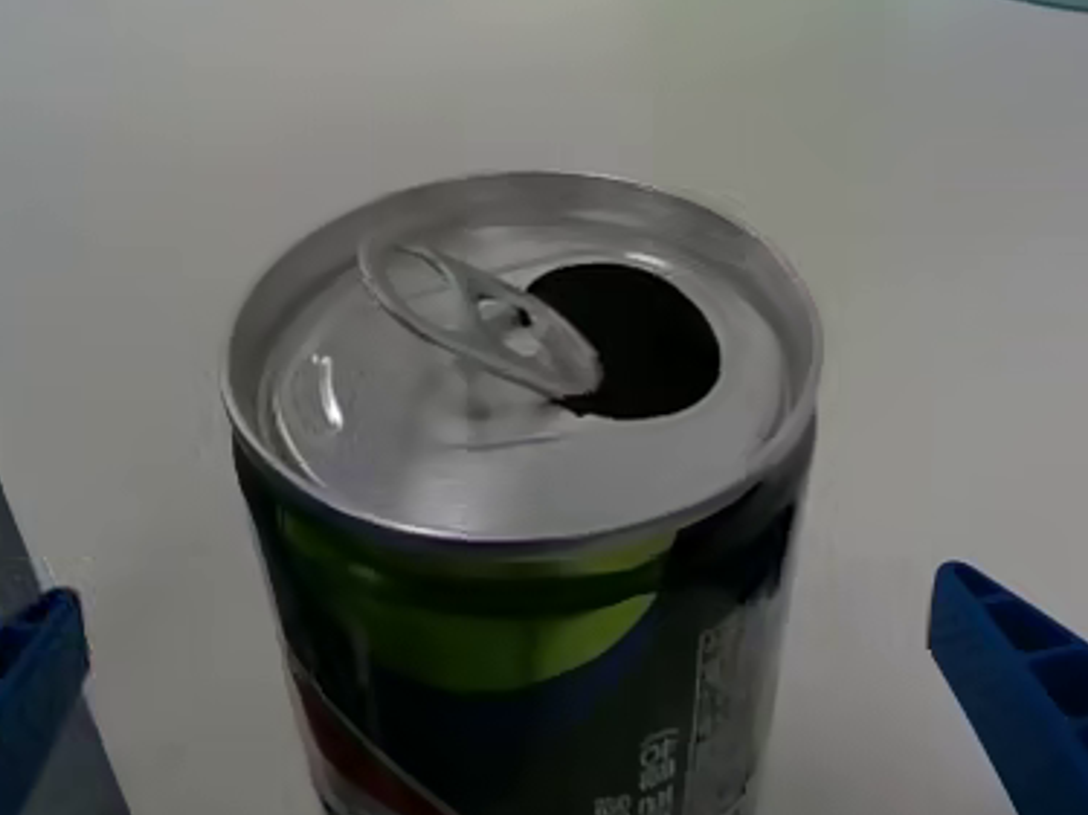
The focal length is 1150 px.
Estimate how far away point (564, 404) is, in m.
0.101
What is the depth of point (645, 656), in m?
0.090
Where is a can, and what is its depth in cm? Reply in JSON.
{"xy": [526, 532], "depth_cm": 8.4}
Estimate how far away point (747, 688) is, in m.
0.103
